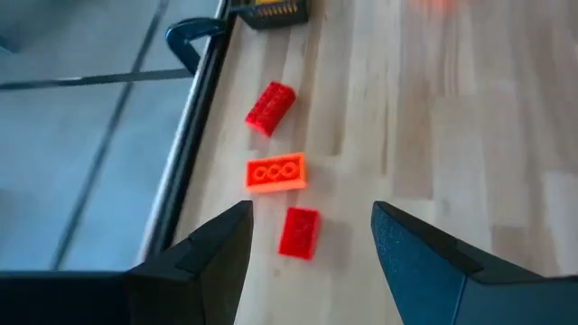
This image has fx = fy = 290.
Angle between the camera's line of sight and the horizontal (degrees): 61°
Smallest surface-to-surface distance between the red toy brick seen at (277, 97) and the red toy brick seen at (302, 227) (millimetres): 99 mm
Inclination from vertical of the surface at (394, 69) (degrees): 90°
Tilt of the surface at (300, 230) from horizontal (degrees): 7°
